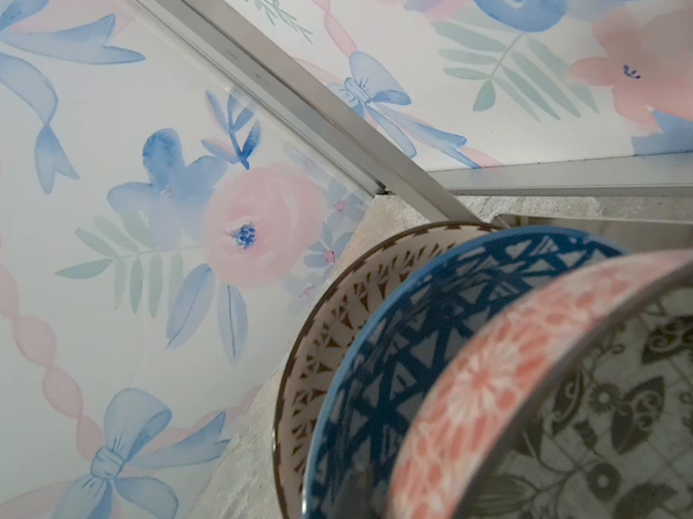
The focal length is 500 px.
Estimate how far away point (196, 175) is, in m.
0.549
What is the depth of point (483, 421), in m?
0.063
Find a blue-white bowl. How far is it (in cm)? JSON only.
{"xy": [469, 285], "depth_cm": 12.2}
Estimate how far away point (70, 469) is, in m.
0.498
